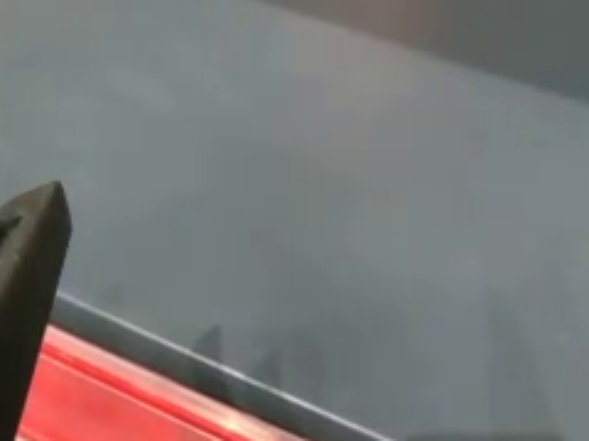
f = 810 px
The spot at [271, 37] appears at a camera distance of 30cm.
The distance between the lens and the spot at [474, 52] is 30cm.
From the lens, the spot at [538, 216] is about 25cm away.
